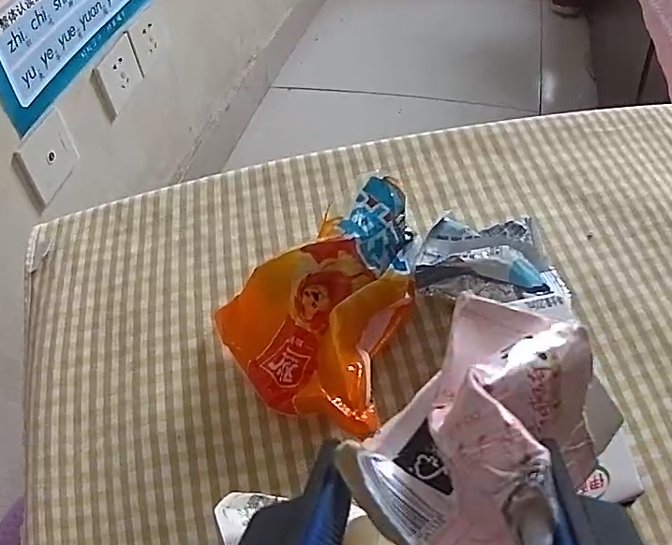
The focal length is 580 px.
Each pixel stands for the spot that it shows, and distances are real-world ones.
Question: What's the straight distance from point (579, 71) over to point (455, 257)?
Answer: 112.6 centimetres

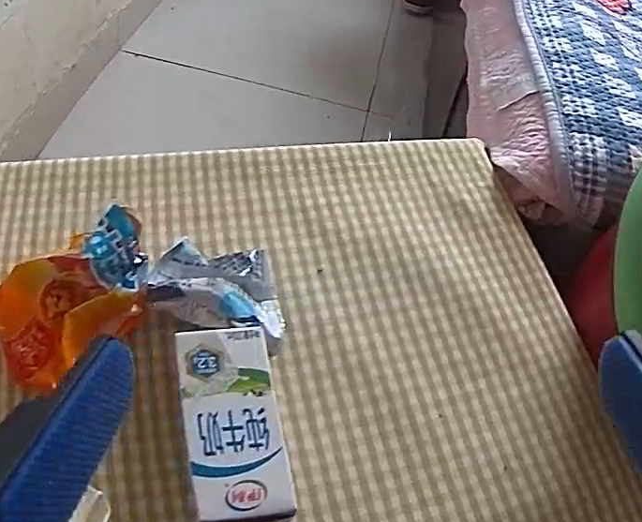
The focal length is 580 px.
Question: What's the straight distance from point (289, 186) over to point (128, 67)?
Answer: 90.1 centimetres

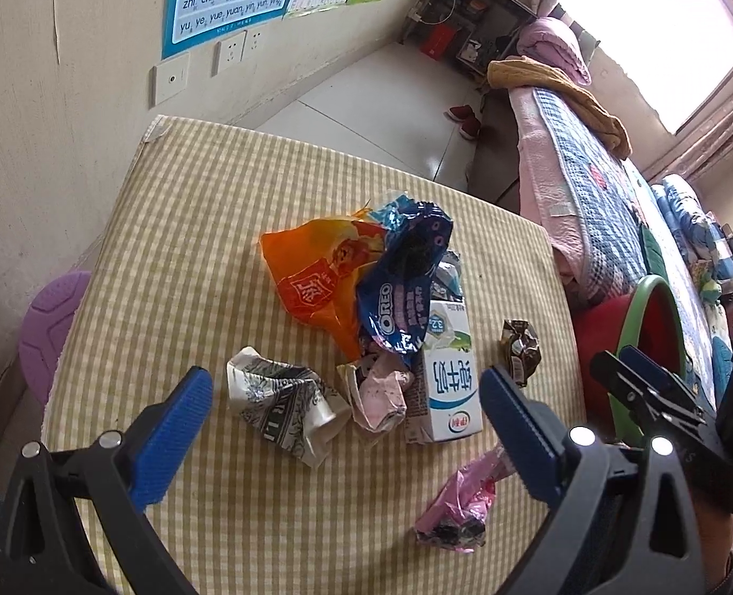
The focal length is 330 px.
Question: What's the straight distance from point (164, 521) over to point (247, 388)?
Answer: 11.7 centimetres

